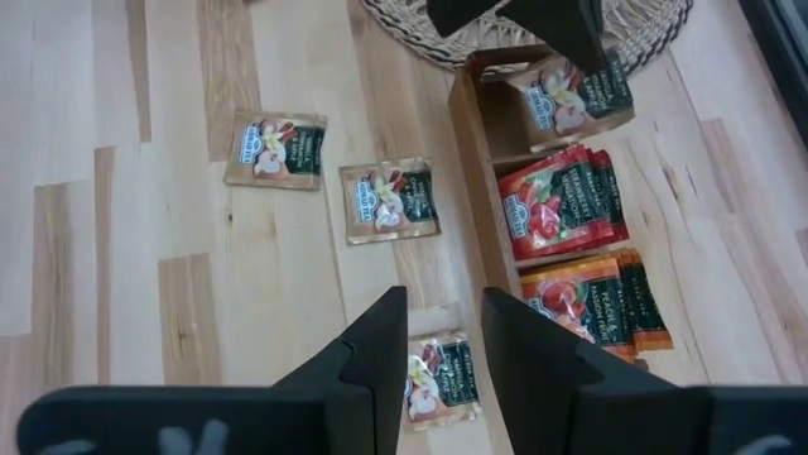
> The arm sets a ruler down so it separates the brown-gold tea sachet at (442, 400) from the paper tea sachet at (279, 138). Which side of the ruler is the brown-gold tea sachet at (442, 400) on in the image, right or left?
right
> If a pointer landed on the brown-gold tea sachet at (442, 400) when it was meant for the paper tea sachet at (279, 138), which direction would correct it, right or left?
left
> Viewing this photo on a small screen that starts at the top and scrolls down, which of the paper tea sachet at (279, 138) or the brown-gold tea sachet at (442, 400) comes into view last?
the brown-gold tea sachet
